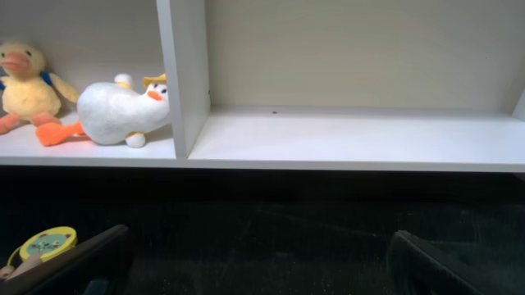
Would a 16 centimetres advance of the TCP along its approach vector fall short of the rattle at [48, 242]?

No

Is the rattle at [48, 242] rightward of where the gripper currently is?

No

